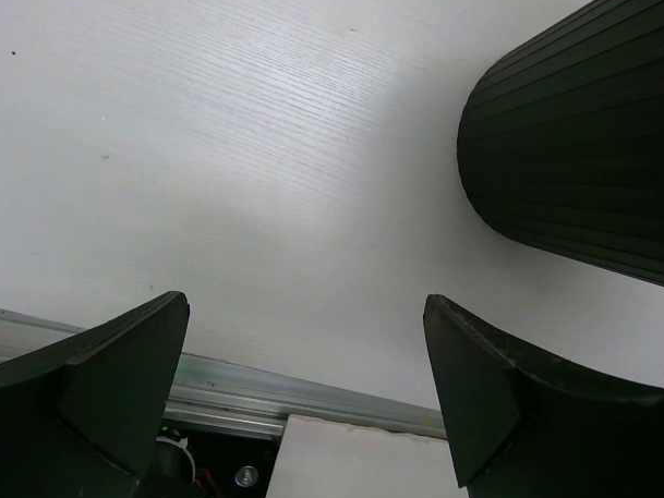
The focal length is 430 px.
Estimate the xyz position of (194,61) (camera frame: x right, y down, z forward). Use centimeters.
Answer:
(-10.4, -14.2, 32.2)

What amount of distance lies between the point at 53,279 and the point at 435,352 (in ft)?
1.003

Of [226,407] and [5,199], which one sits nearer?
[5,199]

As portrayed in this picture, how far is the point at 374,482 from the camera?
0.404 meters

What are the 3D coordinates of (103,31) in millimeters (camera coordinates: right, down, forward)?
(-166, -158, 304)

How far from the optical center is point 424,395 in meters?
0.409

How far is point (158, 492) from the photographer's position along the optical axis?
0.254 m

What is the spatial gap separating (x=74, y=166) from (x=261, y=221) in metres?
0.145

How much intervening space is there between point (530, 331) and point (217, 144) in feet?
1.130

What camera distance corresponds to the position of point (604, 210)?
0.236 m

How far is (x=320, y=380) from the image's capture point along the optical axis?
0.382 metres

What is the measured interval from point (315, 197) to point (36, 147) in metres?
0.212

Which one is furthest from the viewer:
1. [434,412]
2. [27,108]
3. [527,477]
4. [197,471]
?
[434,412]

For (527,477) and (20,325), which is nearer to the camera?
(527,477)

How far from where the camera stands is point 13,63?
0.294 meters

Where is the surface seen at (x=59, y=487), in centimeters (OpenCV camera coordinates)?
(-5.2, 4.6, 7.9)

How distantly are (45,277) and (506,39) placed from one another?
0.431 m

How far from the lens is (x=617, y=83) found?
8.39 inches

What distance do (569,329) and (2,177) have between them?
519 millimetres

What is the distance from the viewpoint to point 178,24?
12.44 inches

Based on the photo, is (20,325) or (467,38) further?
(467,38)

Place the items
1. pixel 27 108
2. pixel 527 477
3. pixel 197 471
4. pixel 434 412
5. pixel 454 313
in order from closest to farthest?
pixel 527 477 < pixel 454 313 < pixel 27 108 < pixel 197 471 < pixel 434 412

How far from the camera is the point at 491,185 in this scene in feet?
1.126
